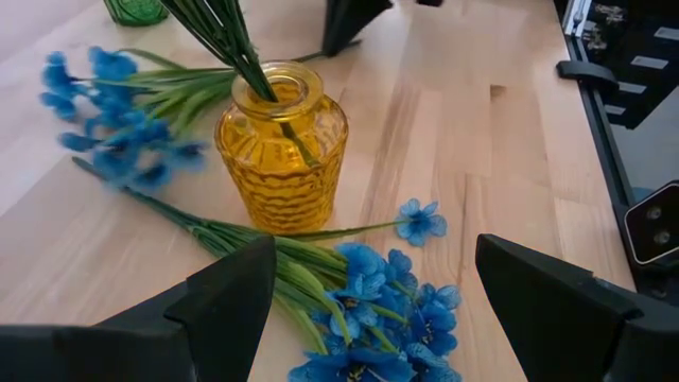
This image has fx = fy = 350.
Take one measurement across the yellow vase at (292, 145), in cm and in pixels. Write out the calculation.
Physical span ≈ 7.0 cm
Edges: (231, 175), (345, 120)
Apparent span = √((345 − 231)² + (175 − 120)²) = 127 px
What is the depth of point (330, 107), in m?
0.188
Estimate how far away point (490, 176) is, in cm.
27.9
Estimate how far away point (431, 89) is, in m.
0.347
